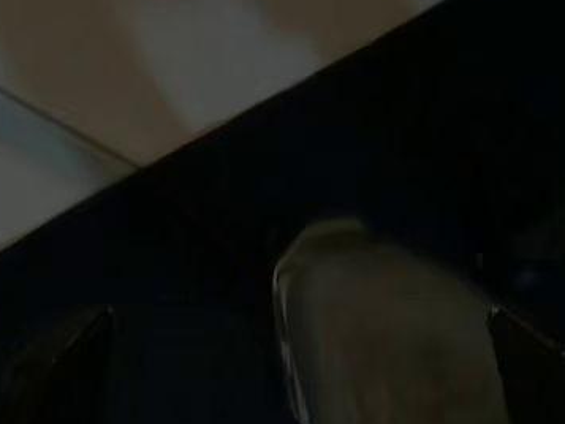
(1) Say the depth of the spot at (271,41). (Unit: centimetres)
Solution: 58.1
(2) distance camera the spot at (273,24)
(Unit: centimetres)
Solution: 58.2
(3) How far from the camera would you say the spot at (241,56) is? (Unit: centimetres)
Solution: 57.9
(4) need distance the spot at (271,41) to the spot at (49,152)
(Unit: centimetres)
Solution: 22.2
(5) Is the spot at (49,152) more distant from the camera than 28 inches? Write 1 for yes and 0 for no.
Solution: 0
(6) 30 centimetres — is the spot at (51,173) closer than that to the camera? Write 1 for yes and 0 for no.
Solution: 0
